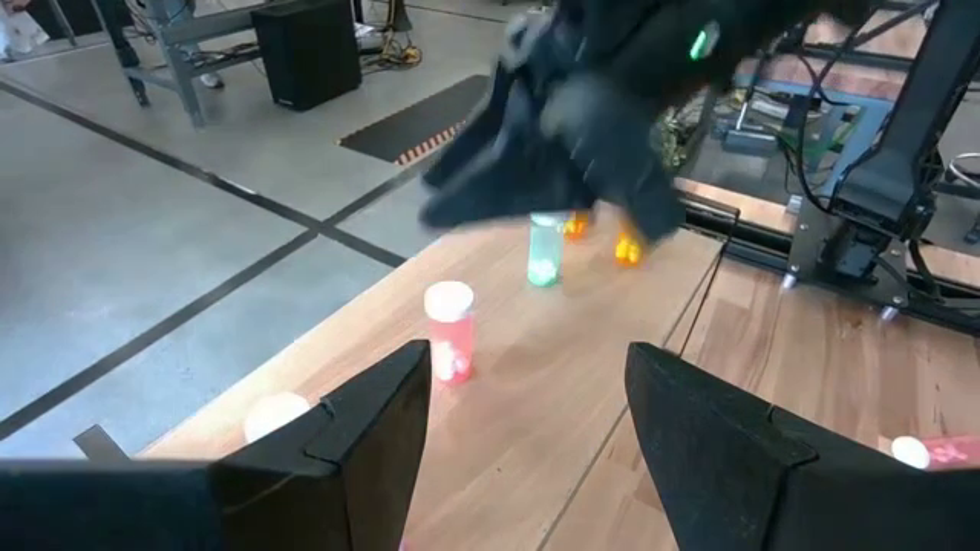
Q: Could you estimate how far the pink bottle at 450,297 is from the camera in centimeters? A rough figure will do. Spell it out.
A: twenty-seven centimetres
